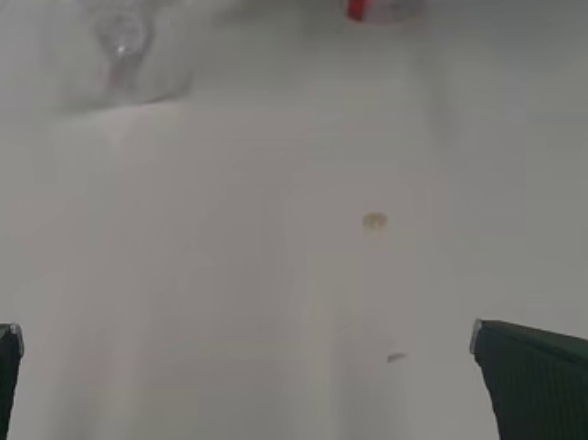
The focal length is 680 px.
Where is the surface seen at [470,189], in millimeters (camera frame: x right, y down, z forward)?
(66, -11, 273)

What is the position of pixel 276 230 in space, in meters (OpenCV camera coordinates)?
(-0.007, 0.004, 0.262)

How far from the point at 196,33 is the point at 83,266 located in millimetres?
159

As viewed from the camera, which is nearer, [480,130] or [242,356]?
[242,356]

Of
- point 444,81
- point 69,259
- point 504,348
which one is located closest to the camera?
point 504,348

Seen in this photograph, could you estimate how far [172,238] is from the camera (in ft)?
0.855

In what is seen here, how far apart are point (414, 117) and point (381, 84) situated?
2.7cm

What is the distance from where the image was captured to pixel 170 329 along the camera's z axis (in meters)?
0.231

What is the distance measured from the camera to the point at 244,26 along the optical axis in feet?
1.180

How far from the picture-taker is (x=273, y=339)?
0.745 feet

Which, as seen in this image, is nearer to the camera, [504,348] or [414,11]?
[504,348]

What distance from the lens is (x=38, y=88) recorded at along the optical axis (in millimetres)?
338

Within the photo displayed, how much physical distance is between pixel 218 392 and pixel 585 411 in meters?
0.150

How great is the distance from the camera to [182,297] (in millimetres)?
240

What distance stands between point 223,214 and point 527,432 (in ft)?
0.624

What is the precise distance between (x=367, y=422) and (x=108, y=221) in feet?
0.429

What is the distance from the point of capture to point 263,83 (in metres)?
0.328

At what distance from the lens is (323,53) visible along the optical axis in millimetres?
341

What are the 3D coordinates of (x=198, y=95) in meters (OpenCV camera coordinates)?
(-0.046, -0.059, 0.324)

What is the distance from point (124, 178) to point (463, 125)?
5.69 inches

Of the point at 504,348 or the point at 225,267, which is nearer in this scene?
the point at 504,348

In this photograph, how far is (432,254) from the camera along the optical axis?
251 millimetres

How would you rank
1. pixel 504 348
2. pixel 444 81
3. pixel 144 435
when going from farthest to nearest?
pixel 444 81 > pixel 144 435 > pixel 504 348
